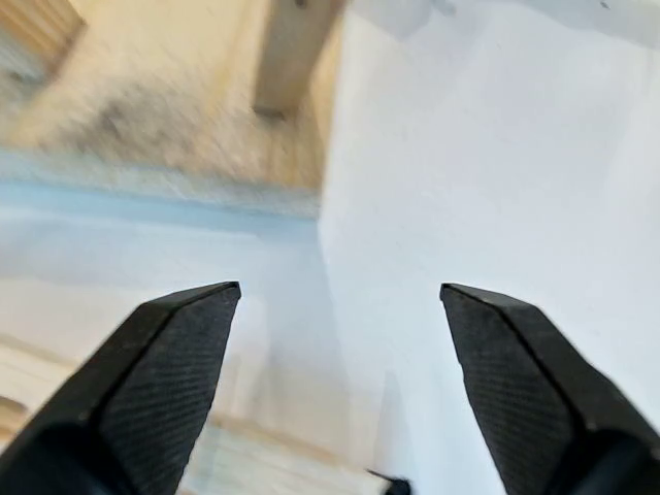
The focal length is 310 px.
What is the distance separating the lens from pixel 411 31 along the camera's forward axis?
206 millimetres

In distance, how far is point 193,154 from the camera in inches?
5.57

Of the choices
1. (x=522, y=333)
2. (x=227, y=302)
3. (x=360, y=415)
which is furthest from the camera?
(x=360, y=415)

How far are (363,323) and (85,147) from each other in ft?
0.469

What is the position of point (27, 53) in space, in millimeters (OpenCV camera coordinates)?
(-140, -98, 137)

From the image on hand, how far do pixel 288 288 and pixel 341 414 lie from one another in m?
0.055

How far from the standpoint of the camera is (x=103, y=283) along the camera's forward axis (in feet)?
0.413

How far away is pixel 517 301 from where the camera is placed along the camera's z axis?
0.072 m

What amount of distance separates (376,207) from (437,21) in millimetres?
159

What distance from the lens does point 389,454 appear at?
11.7 centimetres

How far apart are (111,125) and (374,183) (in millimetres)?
124

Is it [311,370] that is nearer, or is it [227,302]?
[227,302]

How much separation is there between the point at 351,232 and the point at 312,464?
95 mm

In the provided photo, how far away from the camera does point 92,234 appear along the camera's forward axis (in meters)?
0.131

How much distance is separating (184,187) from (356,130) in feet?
0.301

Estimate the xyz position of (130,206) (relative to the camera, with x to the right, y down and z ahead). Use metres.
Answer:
(-0.089, -0.027, 0.136)

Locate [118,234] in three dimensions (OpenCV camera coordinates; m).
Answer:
(-0.092, -0.015, 0.132)

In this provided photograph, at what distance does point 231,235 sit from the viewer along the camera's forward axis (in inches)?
5.45

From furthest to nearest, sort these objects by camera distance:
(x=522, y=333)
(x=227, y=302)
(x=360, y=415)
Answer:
1. (x=360, y=415)
2. (x=227, y=302)
3. (x=522, y=333)

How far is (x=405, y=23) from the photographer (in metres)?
0.208

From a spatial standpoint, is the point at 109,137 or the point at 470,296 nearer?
the point at 470,296

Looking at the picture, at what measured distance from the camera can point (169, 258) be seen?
0.132m

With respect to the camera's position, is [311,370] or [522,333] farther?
[311,370]
